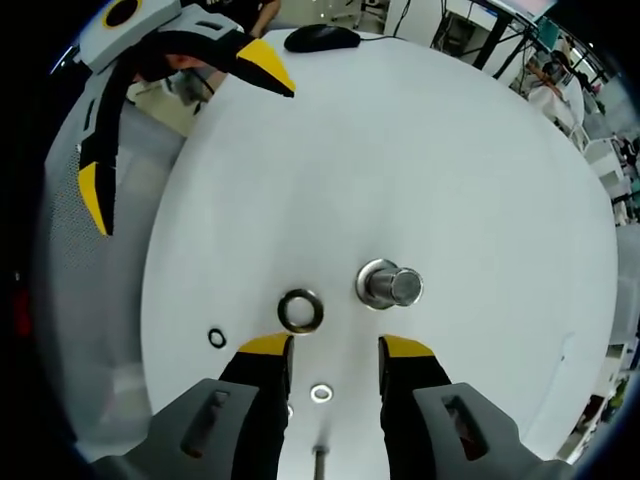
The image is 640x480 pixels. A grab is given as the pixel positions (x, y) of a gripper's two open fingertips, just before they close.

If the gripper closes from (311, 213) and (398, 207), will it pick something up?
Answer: No

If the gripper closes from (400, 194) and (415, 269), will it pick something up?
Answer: No

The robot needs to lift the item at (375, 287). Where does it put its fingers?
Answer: [[350, 278], [425, 296]]

